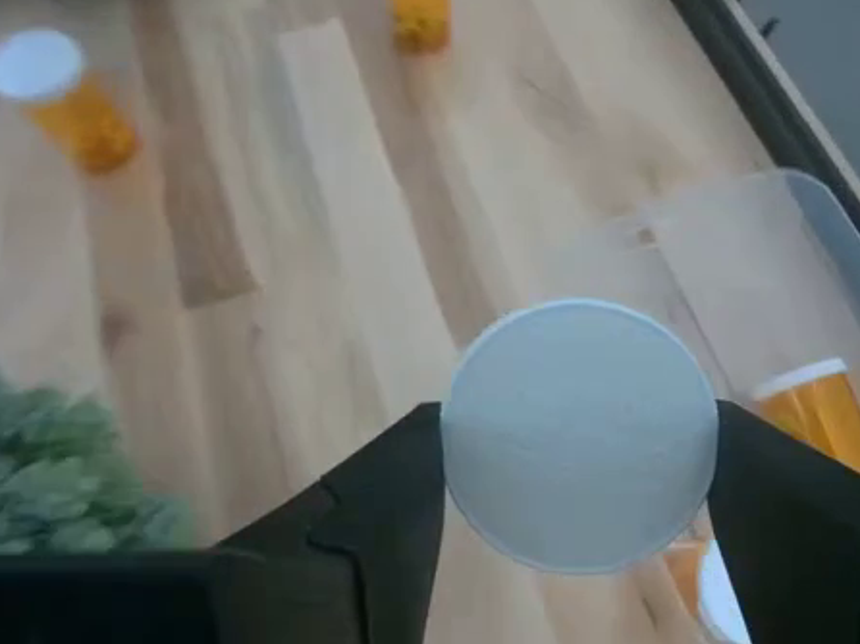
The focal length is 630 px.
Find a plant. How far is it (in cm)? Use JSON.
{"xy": [18, 483], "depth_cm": 18.7}
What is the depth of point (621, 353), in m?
0.102
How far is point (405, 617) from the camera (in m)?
0.078
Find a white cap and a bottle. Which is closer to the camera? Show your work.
White cap: at (35, 62), depth: about 32.2 cm
Bottle: at (421, 8), depth: about 39.1 cm
Depths: 32.2 < 39.1
Answer: white cap
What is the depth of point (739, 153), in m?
0.398
